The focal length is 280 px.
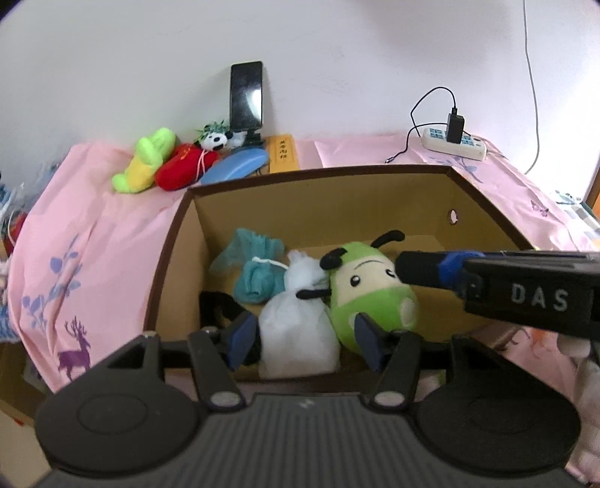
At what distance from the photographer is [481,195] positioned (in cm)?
25.7

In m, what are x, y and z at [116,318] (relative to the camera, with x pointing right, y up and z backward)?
(-0.250, -0.088, -0.290)

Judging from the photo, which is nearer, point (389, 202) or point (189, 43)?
point (389, 202)

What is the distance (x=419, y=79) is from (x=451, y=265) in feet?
2.146

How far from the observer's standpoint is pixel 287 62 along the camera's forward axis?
20.31 inches

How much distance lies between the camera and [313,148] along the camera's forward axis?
1.918ft

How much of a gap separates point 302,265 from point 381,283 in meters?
0.084

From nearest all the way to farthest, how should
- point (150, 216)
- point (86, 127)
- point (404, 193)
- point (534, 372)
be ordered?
point (534, 372) < point (404, 193) < point (150, 216) < point (86, 127)

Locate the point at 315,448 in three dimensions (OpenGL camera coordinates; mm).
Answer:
(1, -37, -43)

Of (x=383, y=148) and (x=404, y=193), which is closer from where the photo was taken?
(x=404, y=193)

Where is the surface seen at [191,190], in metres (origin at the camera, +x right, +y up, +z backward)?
(-0.124, 0.062, -0.272)

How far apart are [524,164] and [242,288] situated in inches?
39.88

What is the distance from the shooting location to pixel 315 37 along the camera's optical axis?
0.481 metres

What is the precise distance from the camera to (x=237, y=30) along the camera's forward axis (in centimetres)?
44.8

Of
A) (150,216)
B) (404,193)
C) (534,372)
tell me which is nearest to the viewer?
(534,372)

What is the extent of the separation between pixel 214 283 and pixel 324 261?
0.130m

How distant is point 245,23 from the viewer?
17.29 inches

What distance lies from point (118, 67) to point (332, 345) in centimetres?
72.0

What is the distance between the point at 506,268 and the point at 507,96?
86.7 centimetres

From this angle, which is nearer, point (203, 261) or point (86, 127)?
point (203, 261)

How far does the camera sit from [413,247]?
1.155 feet

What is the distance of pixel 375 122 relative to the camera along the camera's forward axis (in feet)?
2.083

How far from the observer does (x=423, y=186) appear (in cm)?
32.0
